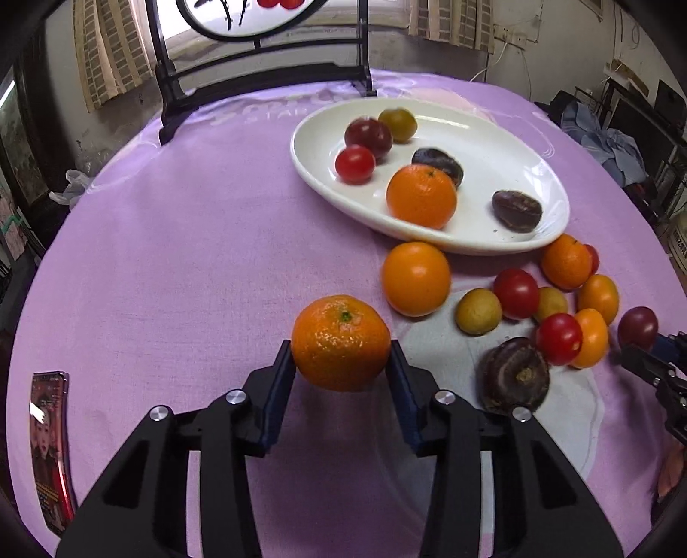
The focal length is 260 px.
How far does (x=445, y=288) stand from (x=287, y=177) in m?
0.165

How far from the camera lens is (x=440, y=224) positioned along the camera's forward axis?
0.151 m

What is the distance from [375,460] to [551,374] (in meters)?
0.117

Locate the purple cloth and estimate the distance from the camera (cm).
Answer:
(171, 257), 17.2 cm

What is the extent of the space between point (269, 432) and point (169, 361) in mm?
99

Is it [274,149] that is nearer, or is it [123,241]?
[123,241]

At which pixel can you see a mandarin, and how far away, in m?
(341,342), 0.100 m

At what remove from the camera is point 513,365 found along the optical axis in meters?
0.103

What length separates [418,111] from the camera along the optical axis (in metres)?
0.265

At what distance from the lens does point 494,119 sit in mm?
304

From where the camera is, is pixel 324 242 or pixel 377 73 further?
pixel 377 73

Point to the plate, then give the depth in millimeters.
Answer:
[554,201], 170 millimeters

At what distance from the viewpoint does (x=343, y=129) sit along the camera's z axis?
243 millimetres

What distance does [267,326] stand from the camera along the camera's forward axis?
14.2 centimetres

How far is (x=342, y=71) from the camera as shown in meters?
0.336

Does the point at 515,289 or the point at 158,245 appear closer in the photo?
the point at 515,289

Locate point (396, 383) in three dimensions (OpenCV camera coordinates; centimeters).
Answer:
(2.2, 3.9, 9.6)

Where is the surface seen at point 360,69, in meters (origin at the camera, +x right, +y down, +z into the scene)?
(0.034, -0.346, 0.326)

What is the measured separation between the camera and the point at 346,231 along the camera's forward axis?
17.9cm

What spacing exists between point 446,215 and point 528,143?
0.292m
